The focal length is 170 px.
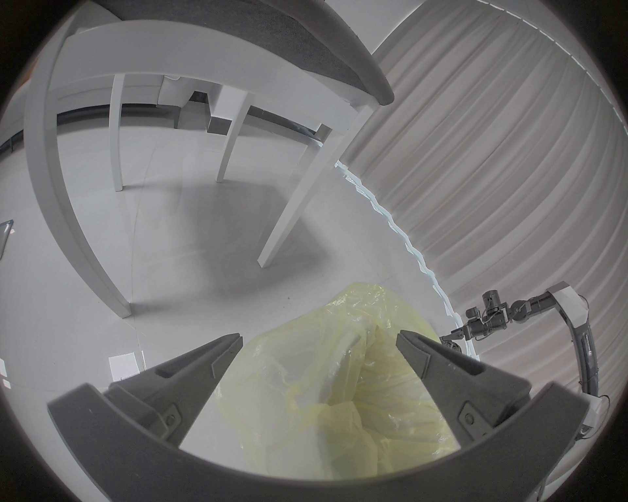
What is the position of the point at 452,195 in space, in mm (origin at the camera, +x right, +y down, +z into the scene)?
(991, -409, 983)

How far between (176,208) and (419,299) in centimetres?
112.9

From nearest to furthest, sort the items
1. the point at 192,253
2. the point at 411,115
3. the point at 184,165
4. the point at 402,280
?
the point at 192,253, the point at 184,165, the point at 402,280, the point at 411,115

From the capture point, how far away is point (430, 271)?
3.679 ft

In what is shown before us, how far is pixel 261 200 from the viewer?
598 mm

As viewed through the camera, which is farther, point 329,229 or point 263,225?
point 329,229

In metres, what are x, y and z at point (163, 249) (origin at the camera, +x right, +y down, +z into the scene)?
(-0.347, -0.007, 0.307)

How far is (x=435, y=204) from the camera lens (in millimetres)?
1069

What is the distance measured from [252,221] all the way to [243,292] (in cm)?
24.0

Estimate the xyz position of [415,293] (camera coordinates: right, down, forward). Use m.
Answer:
(0.547, 0.227, 0.832)

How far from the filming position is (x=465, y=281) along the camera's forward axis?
0.936 m

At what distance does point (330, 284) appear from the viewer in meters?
0.531

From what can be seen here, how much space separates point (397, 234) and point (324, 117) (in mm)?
1273

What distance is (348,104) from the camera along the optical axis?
0.167 m

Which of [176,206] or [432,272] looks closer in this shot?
[176,206]

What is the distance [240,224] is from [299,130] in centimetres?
172.7

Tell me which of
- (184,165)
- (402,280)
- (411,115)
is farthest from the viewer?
(411,115)

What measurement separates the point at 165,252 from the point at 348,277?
554mm

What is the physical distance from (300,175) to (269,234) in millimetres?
548

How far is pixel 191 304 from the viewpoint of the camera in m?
0.286

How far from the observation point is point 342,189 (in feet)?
3.850

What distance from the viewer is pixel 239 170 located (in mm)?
641
